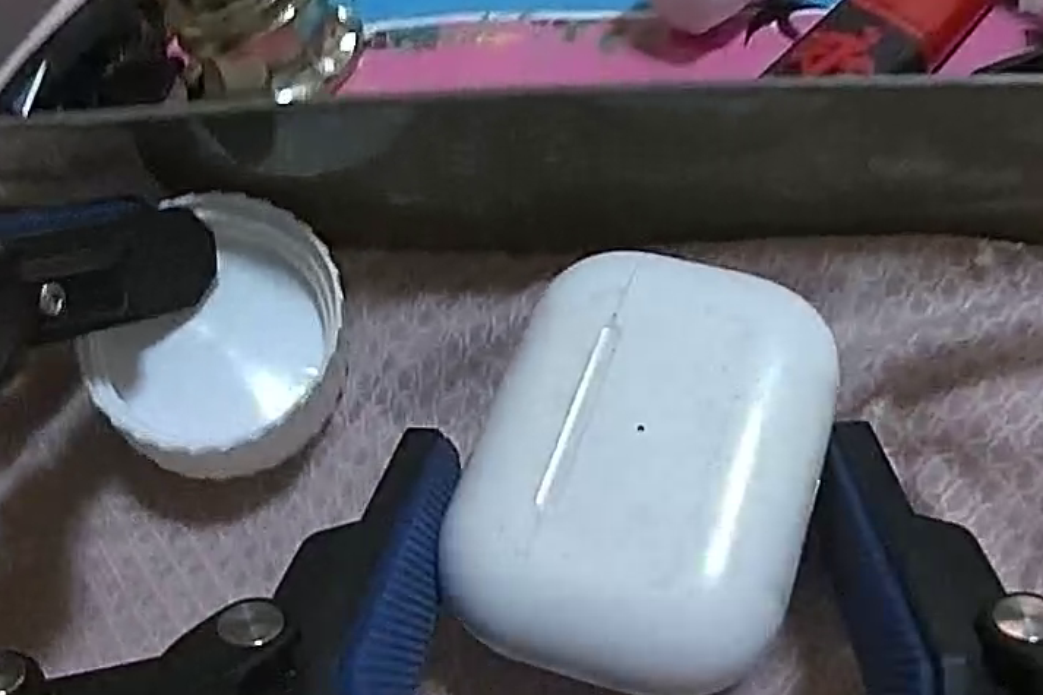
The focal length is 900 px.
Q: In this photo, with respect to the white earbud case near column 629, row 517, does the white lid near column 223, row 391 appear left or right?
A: left
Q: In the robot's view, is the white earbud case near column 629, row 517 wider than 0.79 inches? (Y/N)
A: Y
